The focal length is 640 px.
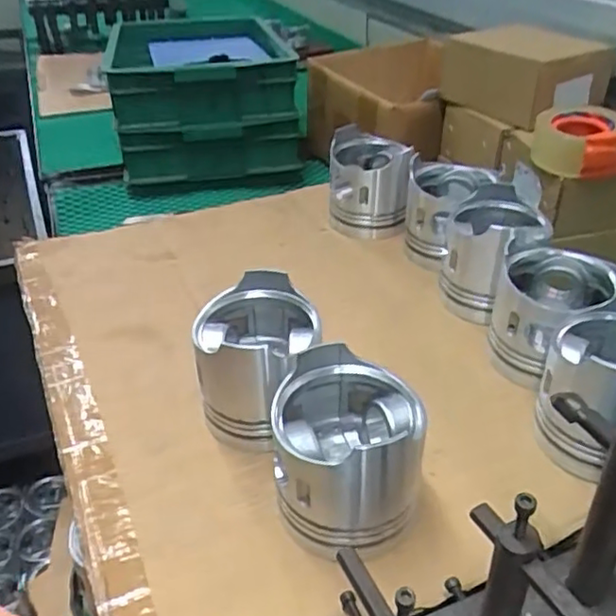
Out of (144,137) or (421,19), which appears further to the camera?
(421,19)

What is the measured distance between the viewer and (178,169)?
1161 mm

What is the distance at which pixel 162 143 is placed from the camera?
1117 millimetres

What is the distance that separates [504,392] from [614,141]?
1.363ft

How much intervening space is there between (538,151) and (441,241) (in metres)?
0.254

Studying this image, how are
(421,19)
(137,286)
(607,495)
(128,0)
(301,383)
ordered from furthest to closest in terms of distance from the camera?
(128,0) → (421,19) → (137,286) → (301,383) → (607,495)

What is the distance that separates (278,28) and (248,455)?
1787mm

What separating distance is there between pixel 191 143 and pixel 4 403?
751mm

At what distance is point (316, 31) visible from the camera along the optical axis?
79.09 inches

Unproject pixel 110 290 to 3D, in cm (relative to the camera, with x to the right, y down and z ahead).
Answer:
(-23.2, -2.0, 74.9)

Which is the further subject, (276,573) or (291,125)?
(291,125)

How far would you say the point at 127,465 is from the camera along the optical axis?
529 millimetres

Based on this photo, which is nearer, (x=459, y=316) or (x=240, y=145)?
(x=459, y=316)

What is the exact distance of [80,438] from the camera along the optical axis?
1.822 ft

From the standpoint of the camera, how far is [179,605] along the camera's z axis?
42.6cm

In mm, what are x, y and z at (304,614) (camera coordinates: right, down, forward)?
(-2, 199, 415)

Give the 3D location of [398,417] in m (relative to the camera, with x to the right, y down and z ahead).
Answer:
(0.064, 0.078, 0.457)

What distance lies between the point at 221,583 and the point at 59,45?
7.241ft

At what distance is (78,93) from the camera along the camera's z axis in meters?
1.695

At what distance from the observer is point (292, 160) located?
120.7 cm

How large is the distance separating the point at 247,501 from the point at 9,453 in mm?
1191

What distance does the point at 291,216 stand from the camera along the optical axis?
34.34 inches

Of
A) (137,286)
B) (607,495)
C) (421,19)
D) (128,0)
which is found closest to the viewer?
(607,495)
